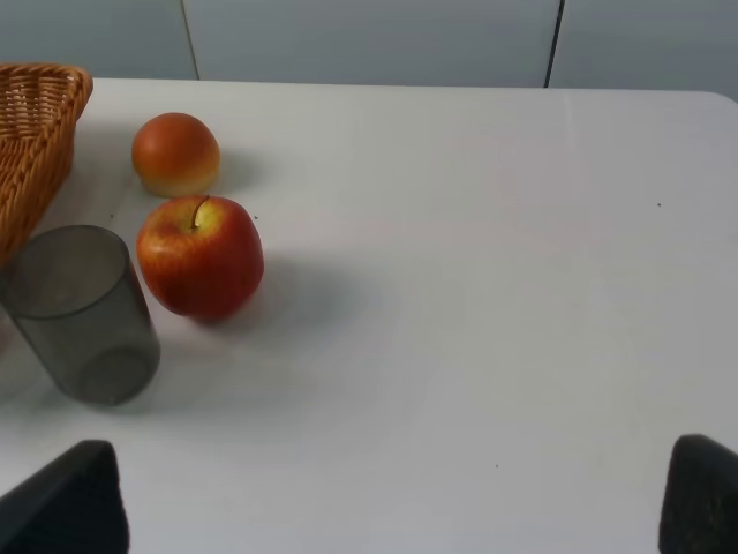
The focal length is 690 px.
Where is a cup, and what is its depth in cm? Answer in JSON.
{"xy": [83, 314], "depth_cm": 35.4}
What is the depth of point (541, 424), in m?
0.41
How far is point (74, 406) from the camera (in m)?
0.42
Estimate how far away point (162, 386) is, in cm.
43.2
